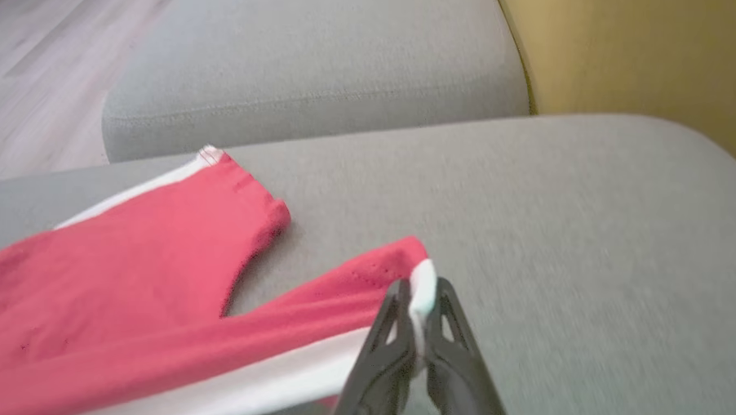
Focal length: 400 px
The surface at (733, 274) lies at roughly 226 millimetres from the camera.
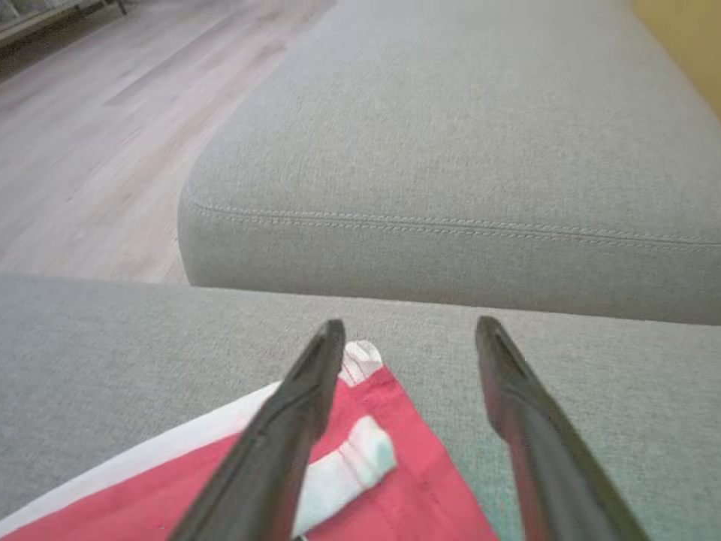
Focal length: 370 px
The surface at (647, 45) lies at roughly 454 millimetres from the camera.
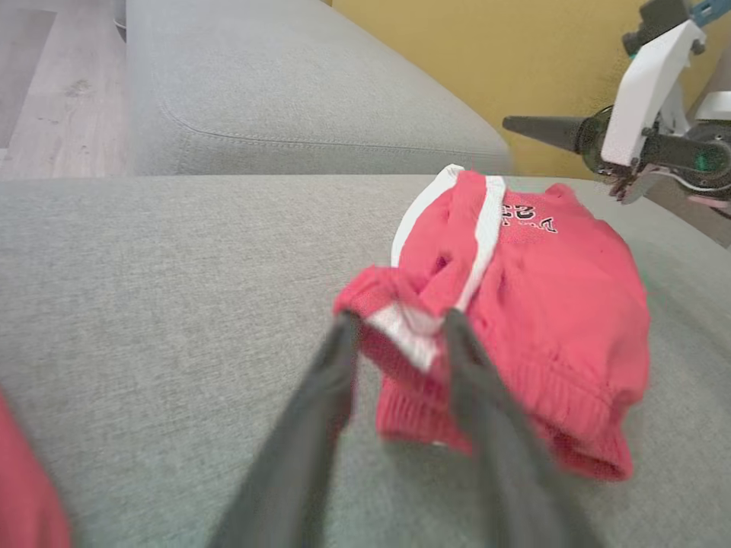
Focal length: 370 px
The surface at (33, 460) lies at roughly 110 millimetres from the camera.
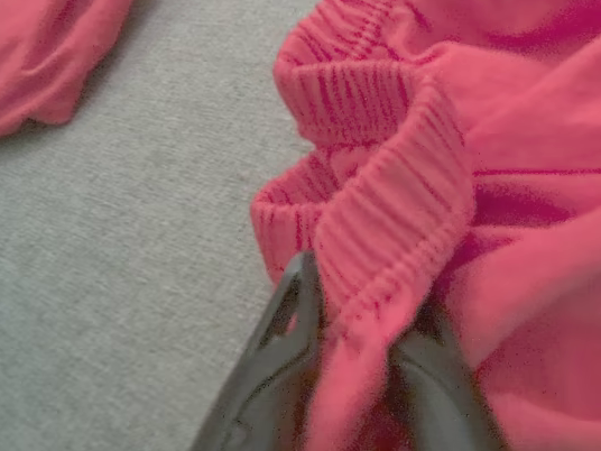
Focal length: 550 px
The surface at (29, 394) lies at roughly 141 millimetres from the camera.
